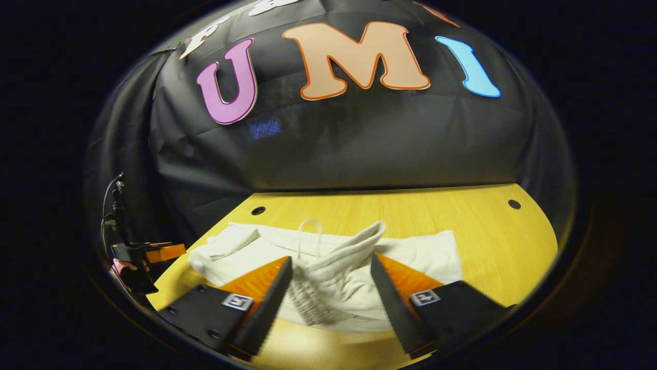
(1) From where this photo was taken, how far away is pixel (453, 194), in m?
Solution: 0.408
(2) Estimate the camera's range to pixel (273, 74). I need it in m.
Solution: 0.313
(3) the depth at pixel (432, 128), in m?
Solution: 0.327
